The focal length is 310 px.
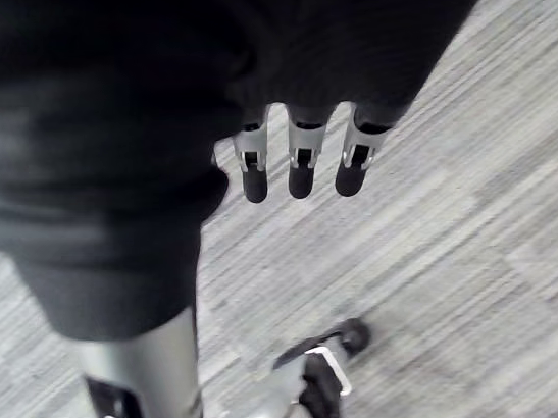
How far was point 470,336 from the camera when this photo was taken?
18.87 inches

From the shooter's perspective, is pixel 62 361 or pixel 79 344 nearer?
pixel 79 344

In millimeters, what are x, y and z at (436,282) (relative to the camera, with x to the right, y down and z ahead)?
(268, 125, 506)

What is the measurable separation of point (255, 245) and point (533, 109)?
21.21 inches

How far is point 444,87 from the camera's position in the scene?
1.879 feet

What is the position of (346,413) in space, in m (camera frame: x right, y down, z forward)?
(0.114, 0.341, 0.485)

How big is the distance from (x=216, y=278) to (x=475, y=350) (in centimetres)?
45.9

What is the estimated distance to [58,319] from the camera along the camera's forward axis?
0.075 m

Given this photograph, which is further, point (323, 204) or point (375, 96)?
point (323, 204)

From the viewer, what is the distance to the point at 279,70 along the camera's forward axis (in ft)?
0.225

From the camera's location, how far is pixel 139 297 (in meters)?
0.072

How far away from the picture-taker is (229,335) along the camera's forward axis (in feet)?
1.789

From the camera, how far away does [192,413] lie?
12.4cm

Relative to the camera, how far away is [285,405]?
0.930ft

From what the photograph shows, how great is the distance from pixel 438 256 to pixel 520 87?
1.086ft

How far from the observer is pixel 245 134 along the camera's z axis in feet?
0.436

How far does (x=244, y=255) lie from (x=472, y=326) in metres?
0.408

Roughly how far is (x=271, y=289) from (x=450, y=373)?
324 millimetres

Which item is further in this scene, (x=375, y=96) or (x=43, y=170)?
(x=375, y=96)

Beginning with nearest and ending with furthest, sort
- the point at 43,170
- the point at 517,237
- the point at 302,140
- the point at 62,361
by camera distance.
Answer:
the point at 43,170, the point at 302,140, the point at 517,237, the point at 62,361

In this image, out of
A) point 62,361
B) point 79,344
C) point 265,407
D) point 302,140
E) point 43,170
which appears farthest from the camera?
point 62,361

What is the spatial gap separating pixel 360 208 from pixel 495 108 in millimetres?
289

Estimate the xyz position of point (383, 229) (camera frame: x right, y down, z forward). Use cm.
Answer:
(18.8, 3.6, 54.1)
